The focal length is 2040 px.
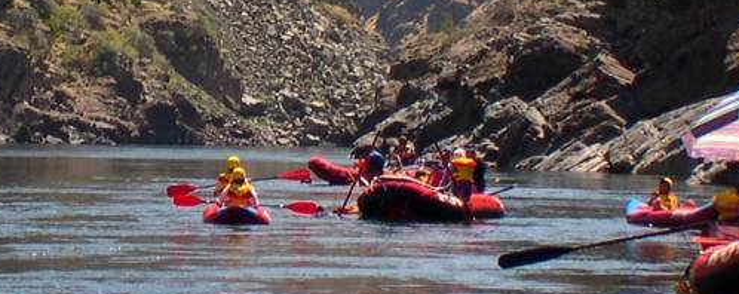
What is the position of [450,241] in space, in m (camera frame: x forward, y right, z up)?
(44.14, 1.74, -2.02)

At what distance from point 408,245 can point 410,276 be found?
7890 millimetres

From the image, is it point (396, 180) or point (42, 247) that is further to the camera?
point (396, 180)

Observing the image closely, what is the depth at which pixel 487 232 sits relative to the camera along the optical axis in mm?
47628

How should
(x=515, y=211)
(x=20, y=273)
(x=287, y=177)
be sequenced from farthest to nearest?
(x=287, y=177) → (x=515, y=211) → (x=20, y=273)

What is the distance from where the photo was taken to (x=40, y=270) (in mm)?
34025

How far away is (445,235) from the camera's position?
4627 centimetres

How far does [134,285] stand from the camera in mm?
31685

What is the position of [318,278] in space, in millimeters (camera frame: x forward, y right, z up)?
(33923, -849, -2176)

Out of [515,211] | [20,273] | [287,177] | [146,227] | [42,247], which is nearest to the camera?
[20,273]

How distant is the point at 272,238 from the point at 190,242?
8.72 feet

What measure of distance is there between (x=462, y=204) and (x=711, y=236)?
1954cm

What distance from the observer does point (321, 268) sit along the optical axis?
36144mm

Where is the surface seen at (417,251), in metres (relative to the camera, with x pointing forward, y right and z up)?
(40.67, 0.95, -2.07)

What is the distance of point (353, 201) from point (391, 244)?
1991cm

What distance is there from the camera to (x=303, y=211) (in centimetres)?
5365

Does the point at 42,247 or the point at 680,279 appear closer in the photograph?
the point at 680,279

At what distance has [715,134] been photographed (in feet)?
105

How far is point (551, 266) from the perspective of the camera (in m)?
37.5

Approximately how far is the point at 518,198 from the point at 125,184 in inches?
638

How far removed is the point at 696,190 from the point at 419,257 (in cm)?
3702

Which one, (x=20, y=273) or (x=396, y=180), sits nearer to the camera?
(x=20, y=273)

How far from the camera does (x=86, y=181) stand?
259 ft
